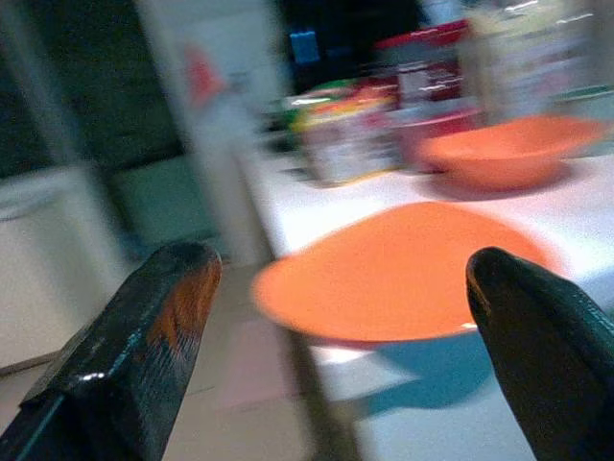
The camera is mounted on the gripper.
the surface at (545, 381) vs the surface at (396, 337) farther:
the surface at (396, 337)
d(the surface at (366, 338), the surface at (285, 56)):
30.7 in
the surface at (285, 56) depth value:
34.6 in
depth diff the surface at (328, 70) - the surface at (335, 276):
17.0 in
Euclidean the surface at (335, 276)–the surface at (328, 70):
22.5 in
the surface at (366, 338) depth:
10.3 in
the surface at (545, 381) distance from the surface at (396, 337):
7.4 in
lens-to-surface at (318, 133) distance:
25.3 in
